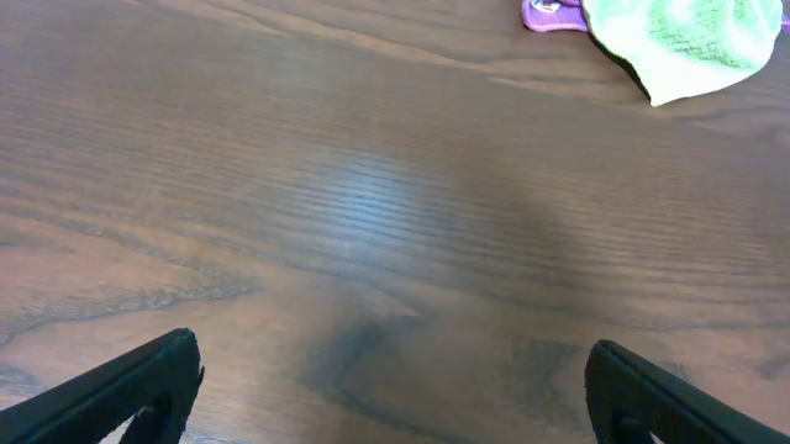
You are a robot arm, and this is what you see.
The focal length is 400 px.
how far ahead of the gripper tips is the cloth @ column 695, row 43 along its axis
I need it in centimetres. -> 27
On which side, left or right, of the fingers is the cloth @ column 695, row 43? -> right
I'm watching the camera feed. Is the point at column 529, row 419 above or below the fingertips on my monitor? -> below
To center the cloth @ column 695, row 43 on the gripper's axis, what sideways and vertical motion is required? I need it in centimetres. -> 23 to the right; 7 up
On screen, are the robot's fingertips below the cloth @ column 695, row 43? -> yes
